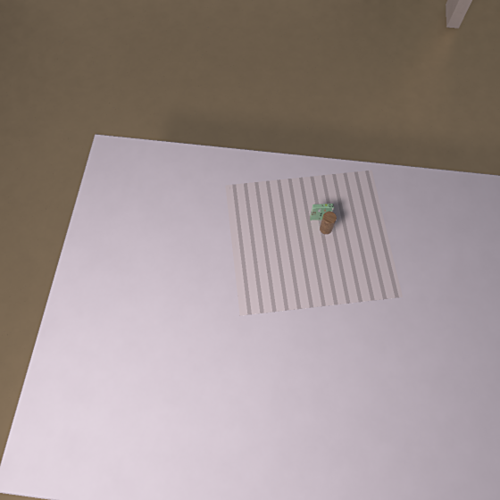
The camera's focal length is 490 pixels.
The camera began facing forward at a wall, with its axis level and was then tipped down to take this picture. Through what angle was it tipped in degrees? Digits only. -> 68
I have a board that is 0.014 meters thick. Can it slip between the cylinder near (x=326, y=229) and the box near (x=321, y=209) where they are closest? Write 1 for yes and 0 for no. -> 0
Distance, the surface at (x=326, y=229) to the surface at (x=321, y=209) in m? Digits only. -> 0.040
